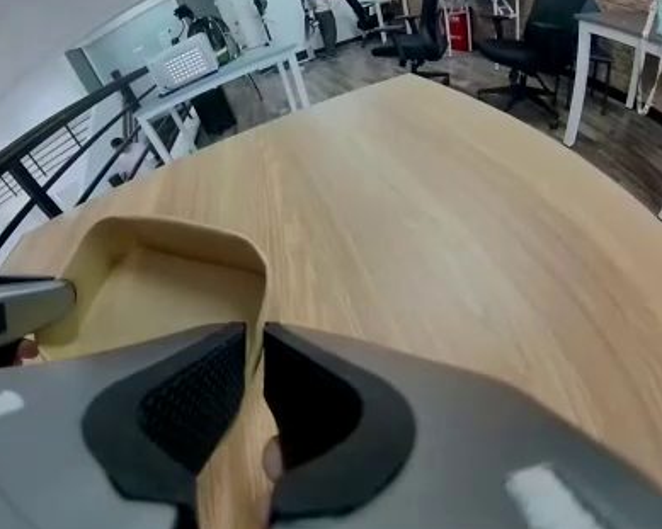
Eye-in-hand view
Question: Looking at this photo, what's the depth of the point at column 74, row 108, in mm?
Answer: That's 662 mm.

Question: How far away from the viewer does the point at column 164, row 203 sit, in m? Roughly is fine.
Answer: About 0.34 m.

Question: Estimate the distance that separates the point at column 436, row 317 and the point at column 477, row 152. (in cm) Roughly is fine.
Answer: Roughly 21 cm in a straight line.

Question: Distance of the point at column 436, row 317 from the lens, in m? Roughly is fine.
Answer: About 0.20 m from the camera.

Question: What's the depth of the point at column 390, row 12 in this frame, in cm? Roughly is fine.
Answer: Roughly 295 cm from the viewpoint.

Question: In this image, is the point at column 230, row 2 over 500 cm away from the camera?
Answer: no

